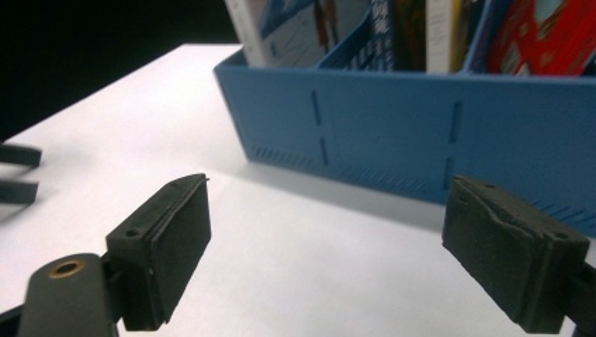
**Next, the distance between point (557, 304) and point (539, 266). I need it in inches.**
0.4 in

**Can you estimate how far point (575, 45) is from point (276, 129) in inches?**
7.1 in

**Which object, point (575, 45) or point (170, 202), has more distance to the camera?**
point (575, 45)

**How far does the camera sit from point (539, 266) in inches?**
2.5 in

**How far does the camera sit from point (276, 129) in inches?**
9.2 in

